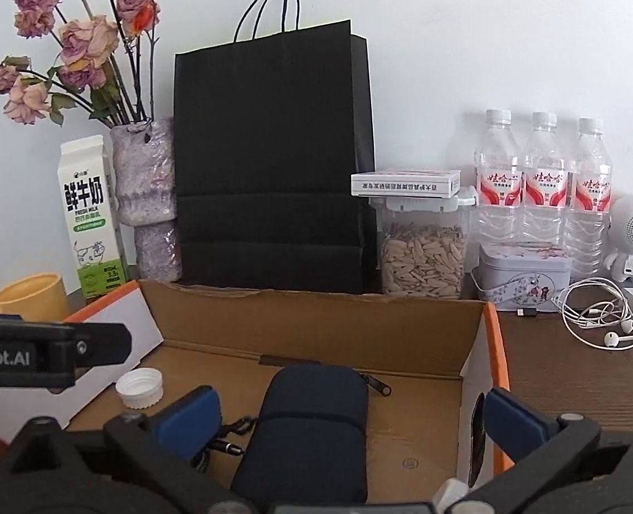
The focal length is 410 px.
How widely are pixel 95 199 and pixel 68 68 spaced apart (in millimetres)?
193

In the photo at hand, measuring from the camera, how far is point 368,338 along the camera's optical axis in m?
0.323

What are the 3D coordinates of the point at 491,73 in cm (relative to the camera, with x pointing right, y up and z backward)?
(22.6, 25.0, -47.8)

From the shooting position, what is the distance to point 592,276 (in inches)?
18.26

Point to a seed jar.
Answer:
(425, 253)

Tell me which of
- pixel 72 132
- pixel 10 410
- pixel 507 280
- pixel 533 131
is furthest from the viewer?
pixel 72 132

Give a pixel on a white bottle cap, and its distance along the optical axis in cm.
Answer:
[139, 388], 30.3 cm

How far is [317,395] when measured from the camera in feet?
0.857

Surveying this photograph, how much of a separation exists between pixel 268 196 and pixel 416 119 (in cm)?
22.4

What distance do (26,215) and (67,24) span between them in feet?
1.931

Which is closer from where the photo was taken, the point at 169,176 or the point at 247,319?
the point at 247,319

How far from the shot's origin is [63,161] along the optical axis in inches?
20.13

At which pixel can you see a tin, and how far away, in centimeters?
[525, 275], 41.0 centimeters

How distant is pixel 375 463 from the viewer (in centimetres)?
23.2

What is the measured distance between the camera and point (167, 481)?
61mm

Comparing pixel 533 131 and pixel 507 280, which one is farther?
pixel 533 131

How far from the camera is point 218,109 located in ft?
1.623

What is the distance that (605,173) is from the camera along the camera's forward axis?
1.389 ft

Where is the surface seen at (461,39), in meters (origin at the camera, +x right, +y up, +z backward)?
(0.185, 0.297, -0.477)

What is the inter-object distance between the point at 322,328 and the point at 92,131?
63.8cm

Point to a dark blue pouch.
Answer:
[311,434]
